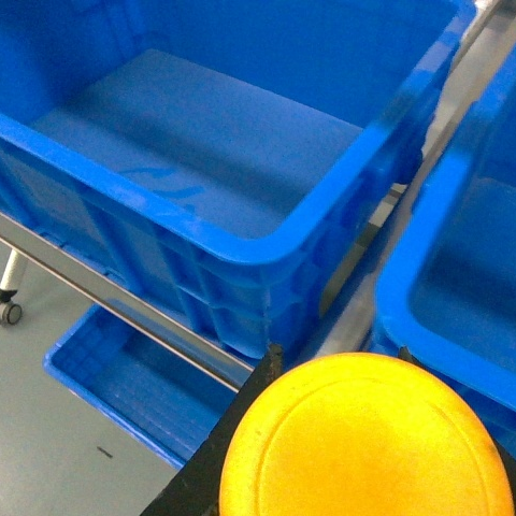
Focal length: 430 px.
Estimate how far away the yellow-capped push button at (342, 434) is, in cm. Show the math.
Real span ~ 3.8 cm
Edge pixels: (233, 434), (488, 434)
Apparent span = 488 - 233 = 255 px
Distance = focal length * real span / apparent span = 430 * 3.8 / 255 = 6.4 cm
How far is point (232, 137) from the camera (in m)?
0.49
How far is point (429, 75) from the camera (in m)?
0.30
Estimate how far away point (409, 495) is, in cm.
6.2
